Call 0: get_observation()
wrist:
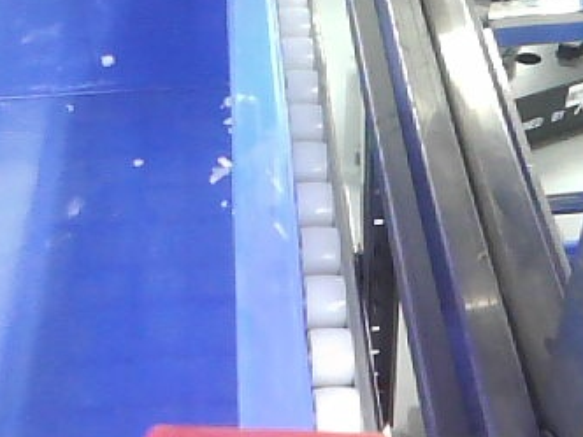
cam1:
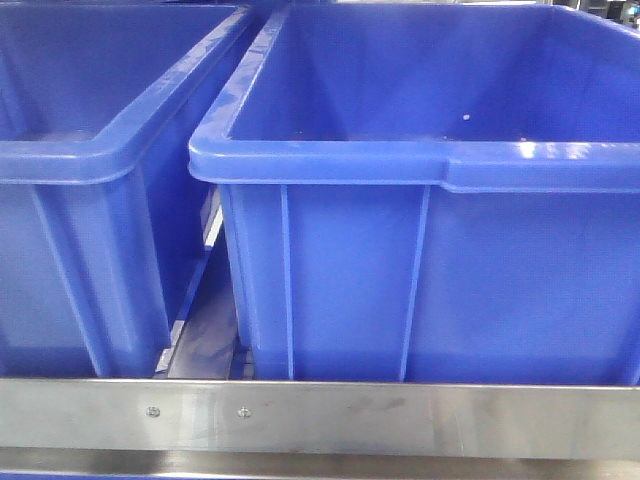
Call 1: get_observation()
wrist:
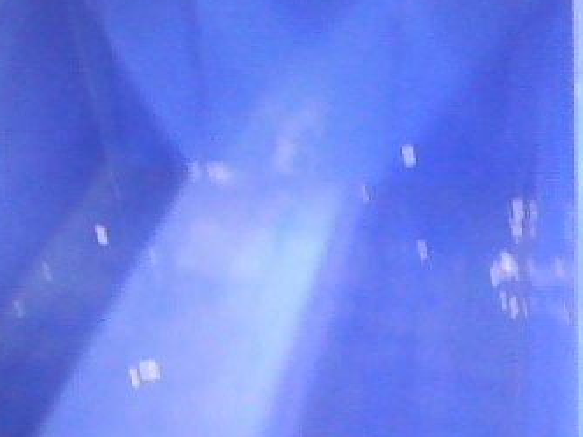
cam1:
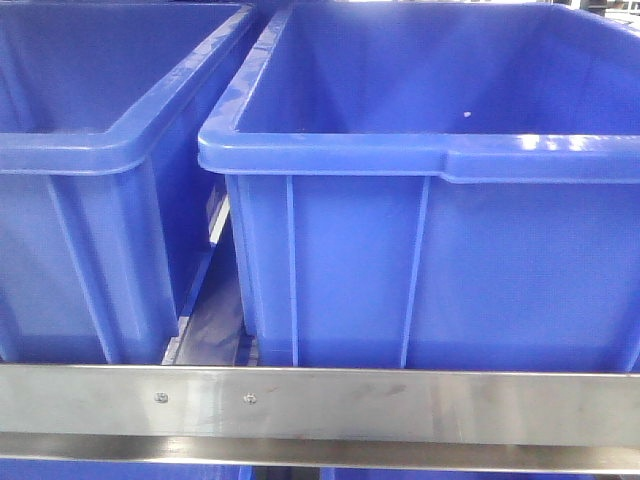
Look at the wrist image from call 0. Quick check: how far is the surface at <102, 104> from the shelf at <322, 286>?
approx. 0.271 metres
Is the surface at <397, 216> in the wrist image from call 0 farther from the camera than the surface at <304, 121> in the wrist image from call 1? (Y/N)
N
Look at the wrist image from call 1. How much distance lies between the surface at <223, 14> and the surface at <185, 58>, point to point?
approx. 0.045 metres
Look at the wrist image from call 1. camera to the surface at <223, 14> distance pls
approx. 0.574 metres
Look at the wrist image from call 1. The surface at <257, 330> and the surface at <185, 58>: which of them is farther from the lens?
the surface at <185, 58>
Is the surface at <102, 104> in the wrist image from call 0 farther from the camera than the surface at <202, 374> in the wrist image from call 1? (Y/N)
Y
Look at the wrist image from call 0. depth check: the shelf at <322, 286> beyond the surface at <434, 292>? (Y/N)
N
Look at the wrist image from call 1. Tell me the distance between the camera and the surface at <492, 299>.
approx. 0.517 metres
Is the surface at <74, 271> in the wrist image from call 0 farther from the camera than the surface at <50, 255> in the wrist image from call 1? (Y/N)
N
